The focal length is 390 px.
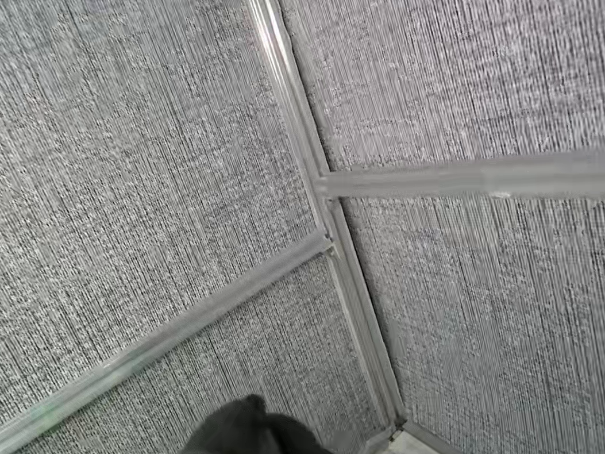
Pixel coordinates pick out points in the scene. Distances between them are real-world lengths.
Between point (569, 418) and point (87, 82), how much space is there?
75.5cm

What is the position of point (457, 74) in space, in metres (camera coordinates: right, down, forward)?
(0.166, -0.158, 0.461)

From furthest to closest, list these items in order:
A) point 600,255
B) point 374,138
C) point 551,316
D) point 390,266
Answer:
point 390,266 → point 374,138 → point 551,316 → point 600,255

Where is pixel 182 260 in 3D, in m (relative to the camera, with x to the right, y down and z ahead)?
(-0.189, 0.048, 0.577)

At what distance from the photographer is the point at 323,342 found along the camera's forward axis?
0.746 metres

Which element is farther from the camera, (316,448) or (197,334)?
(197,334)

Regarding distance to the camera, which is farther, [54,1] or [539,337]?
[539,337]

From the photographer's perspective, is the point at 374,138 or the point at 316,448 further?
the point at 374,138

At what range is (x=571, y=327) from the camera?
50.1 centimetres

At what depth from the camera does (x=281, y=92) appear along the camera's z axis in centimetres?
64.5

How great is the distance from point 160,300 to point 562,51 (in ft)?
1.773

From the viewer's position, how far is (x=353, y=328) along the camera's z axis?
77.8cm

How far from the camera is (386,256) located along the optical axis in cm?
69.3

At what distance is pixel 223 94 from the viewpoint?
23.64 inches

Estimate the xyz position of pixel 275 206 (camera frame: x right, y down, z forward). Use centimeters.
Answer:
(-5.2, -3.3, 66.5)

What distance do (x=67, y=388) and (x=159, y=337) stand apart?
135mm

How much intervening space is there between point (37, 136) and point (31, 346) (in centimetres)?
26.1

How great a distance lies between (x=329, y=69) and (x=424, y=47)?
6.52 inches

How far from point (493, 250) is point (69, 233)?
557 millimetres

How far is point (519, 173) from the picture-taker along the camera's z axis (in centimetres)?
42.9

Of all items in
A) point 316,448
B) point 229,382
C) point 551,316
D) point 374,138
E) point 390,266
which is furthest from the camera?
point 390,266

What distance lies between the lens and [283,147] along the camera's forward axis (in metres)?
0.668

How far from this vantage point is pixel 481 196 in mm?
510
